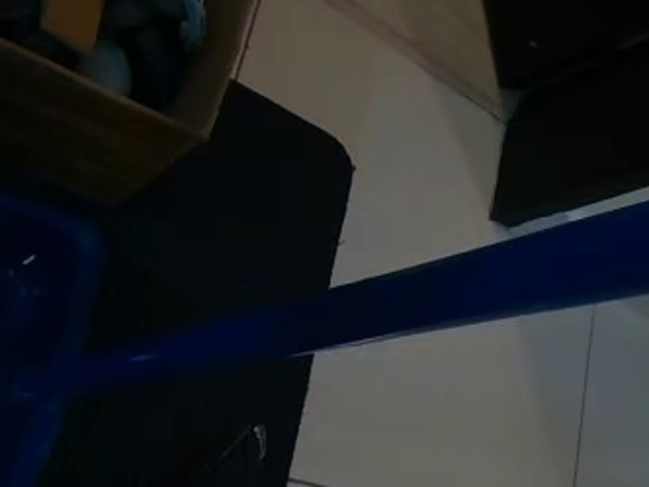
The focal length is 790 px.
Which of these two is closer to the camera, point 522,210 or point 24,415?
point 24,415

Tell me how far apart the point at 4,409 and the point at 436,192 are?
488 mm

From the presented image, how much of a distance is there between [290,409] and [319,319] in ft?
1.69

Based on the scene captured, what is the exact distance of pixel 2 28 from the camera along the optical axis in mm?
524

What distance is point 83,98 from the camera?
480 millimetres

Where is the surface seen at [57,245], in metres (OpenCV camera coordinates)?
(-0.181, 0.002, 0.559)

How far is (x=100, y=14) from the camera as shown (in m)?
0.55

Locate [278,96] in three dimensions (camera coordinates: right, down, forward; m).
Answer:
(-0.043, -0.141, 0.772)

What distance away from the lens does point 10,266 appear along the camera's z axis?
0.58 m

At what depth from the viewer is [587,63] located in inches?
33.38

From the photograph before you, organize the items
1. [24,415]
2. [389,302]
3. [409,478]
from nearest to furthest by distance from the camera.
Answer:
[389,302]
[24,415]
[409,478]

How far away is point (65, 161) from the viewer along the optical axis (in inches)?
22.37

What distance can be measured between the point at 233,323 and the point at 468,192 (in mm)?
650

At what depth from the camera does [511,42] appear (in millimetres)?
910

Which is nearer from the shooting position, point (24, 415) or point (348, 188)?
point (24, 415)

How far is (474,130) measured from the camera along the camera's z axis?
35.47 inches

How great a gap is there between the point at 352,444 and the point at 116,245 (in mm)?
292
